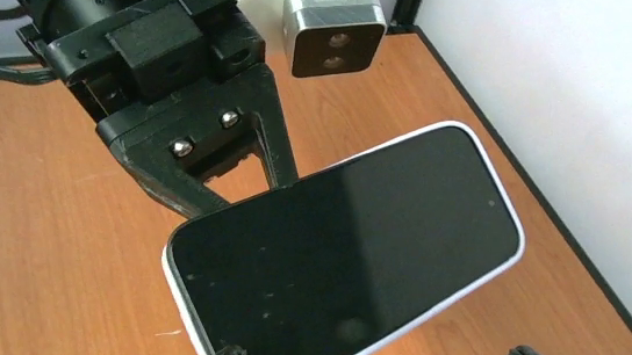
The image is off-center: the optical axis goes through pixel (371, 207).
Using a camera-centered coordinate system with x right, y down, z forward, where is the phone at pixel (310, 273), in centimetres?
[-2.3, 2.5, 17.3]
